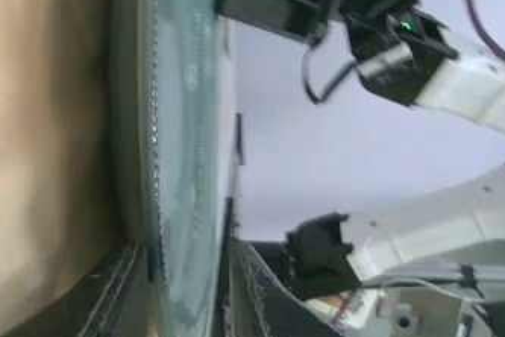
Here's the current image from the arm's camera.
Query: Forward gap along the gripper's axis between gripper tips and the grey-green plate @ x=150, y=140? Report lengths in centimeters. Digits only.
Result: 1.3
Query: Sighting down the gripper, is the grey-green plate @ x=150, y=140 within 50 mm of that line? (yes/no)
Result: Yes.
